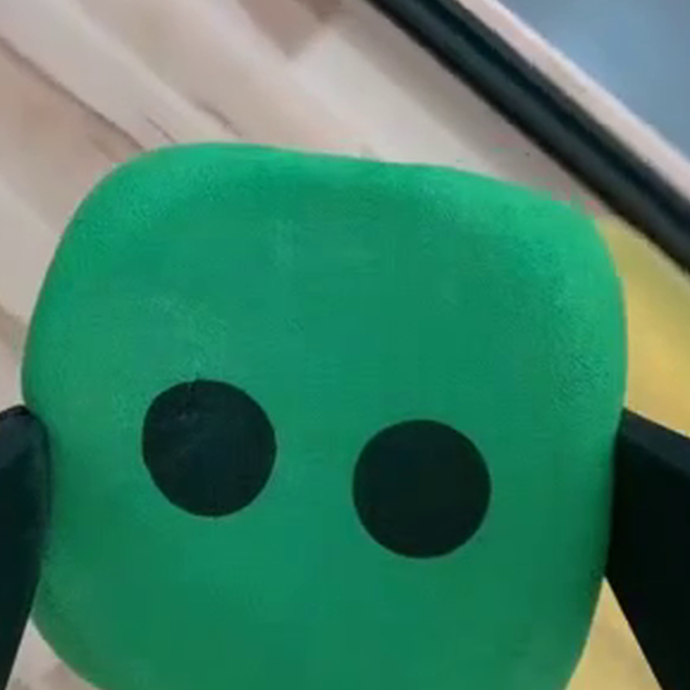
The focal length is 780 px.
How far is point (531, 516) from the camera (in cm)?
9.4
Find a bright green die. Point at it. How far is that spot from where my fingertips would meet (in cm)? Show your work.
Where the fingertips would meet: pixel (337, 456), depth ≈ 10.9 cm
Bright green die: pixel (325, 349), depth ≈ 9.7 cm
Ahead = object depth − fingertip depth = 9.7 − 10.9 = -1.2 cm
Right of the fingertips ≈ -0.3 cm
Down from the fingertips ≈ -1.5 cm
Total distance = √(ahead² + right² + down²) = √((-1.2)² + (-0.3)² + (-1.5)²) = 1.9 cm
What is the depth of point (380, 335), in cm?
9.6
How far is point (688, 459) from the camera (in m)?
0.086
